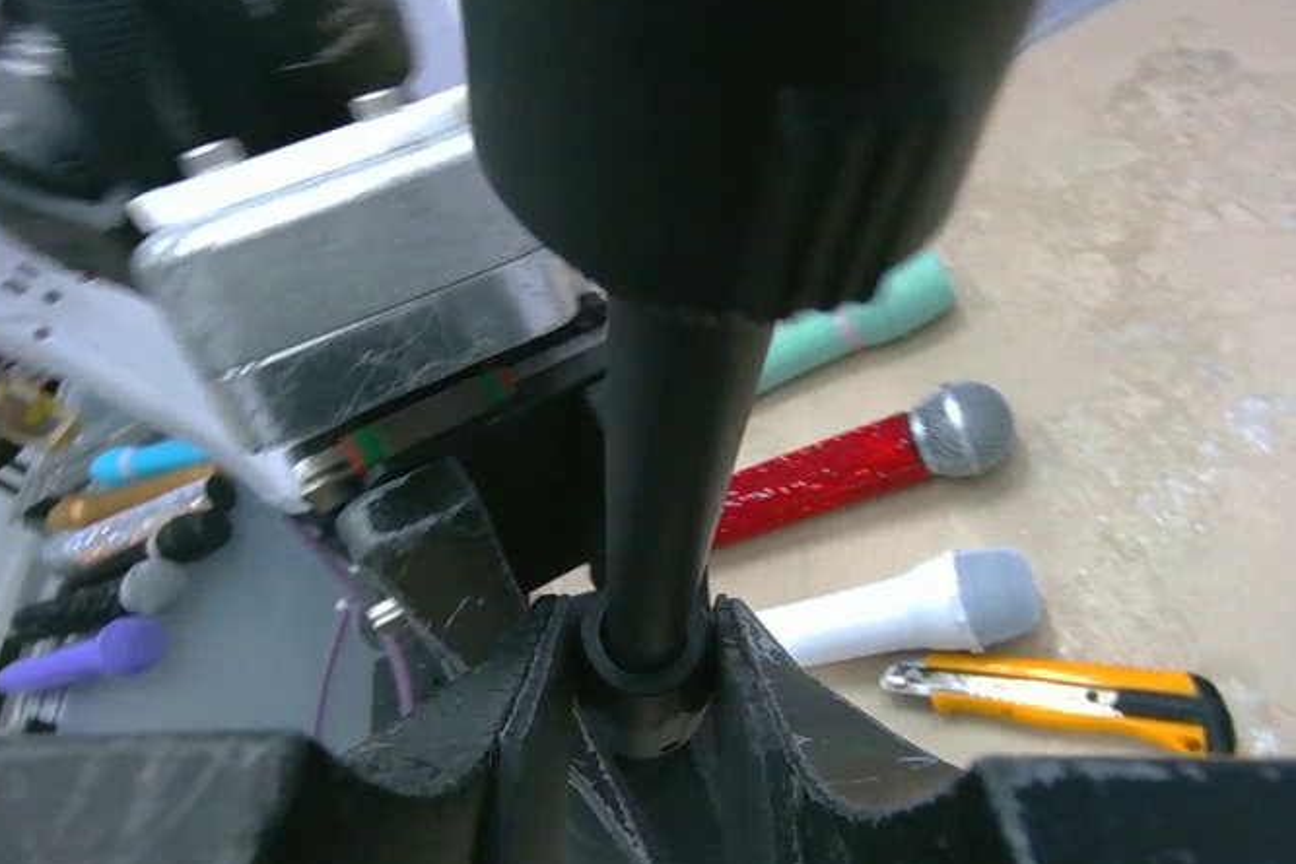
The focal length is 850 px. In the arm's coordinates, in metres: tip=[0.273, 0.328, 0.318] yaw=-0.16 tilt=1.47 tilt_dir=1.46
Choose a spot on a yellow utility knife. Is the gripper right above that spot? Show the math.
Yellow utility knife: at (1160, 707)
Spot straight below the gripper: (648, 616)
Error right in the image ~ 0.096 m
Error up in the image ~ 0.060 m, after correcting for the viewing angle (in raw pixels, the point is below the landing spot)
Image right, in the arm's axes = (cos(yaw), sin(yaw)) = (cos(-0.16), sin(-0.16)) = (0.987, -0.159)
Image up, in the arm's axes = (-sin(yaw), cos(yaw)) = (0.159, 0.987)
Move = error right * image right + error up * image up = 0.096 * (0.987, -0.159) + 0.060 * (0.159, 0.987) = (0.104, 0.044) m
Goal = tip + move = (0.273, 0.328) + (0.104, 0.044) = (0.377, 0.372) m
Distance to move = sqrt(0.104**2 + 0.044**2) = 0.113 m
Lined up (within 0.02 m)? 0.113 >= 0.02, so no
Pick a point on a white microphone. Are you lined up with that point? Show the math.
White microphone: at (966, 602)
Spot straight below the gripper: (648, 616)
Error right in the image ~ 0.032 m
Error up in the image ~ 0.111 m
Image right, in the arm's axes = (cos(yaw), sin(yaw)) = (cos(-0.16), sin(-0.16)) = (0.987, -0.159)
Image up, in the arm's axes = (-sin(yaw), cos(yaw)) = (0.159, 0.987)
Move = error right * image right + error up * image up = 0.032 * (0.987, -0.159) + 0.111 * (0.159, 0.987) = (0.049, 0.104) m
Goal = tip + move = (0.273, 0.328) + (0.049, 0.104) = (0.322, 0.432) m
Distance to move = sqrt(0.049**2 + 0.104**2) = 0.115 m
Lined up (within 0.02 m)? 0.115 >= 0.02, so no
